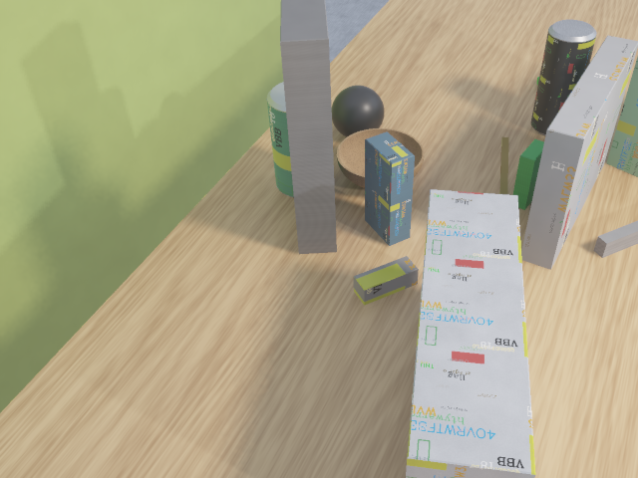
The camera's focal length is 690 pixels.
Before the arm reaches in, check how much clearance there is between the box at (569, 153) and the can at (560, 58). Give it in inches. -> 1.7 inches.
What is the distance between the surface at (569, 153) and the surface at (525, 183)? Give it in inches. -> 5.4 inches.
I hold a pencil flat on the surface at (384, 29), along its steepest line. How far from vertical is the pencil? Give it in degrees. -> 90°.
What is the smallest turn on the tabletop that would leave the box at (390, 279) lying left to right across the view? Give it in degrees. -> 26°.
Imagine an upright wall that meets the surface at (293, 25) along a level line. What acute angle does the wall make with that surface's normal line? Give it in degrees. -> 0°.
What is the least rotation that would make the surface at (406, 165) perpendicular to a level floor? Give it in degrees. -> 0°.
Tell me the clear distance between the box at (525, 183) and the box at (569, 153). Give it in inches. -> 0.7 inches.
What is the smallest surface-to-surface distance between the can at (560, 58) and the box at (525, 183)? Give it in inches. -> 4.3 inches.
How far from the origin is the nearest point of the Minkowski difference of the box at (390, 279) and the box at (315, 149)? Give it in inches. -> 2.3 inches.
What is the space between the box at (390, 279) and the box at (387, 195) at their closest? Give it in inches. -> 1.6 inches.
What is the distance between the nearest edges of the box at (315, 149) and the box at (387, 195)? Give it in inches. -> 1.3 inches.
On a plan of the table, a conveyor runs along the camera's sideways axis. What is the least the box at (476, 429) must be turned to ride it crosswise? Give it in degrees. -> 12°.
